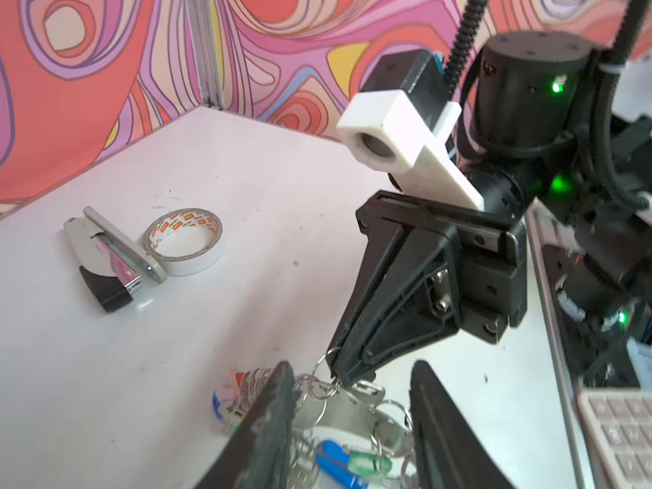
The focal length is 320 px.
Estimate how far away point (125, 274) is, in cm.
34.9
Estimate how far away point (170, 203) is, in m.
0.474
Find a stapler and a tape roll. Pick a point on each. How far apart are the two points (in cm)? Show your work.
Stapler: at (112, 257), depth ≈ 36.3 cm
Tape roll: at (181, 239), depth ≈ 42.6 cm
Gap across the image ≈ 4.7 cm
Depth gap = 42.6 − 36.3 = 6.3 cm
Total distance = √(gap across the image² + depth gap²) = √(4.7² + 6.3²) = 7.9 cm
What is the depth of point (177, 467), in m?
0.254
